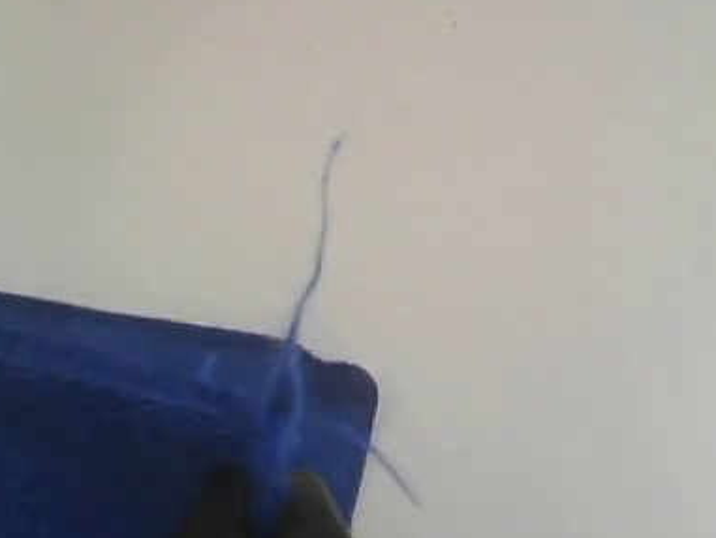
Question: Tell me which of the surface at (262, 108) and the surface at (265, 348) is more distant from the lens.
Answer: surface at (262, 108)

Question: Camera-wise, the surface at (666, 311) or the surface at (109, 100), which is closer?
Answer: surface at (666, 311)

Question: Please report the distance between the lens and the surface at (399, 491). Report lengths in mm.
Answer: 305

Question: Tell me the distance from the viewpoint to the surface at (529, 454). Report lengths in mm.
Answer: 310

Question: How far is the surface at (527, 348) from where the picture was taken? Report lengths in mm.
Answer: 329

Question: Find the distance between the surface at (399, 491) and the surface at (527, 348). Report lengths in mm.
Answer: 68

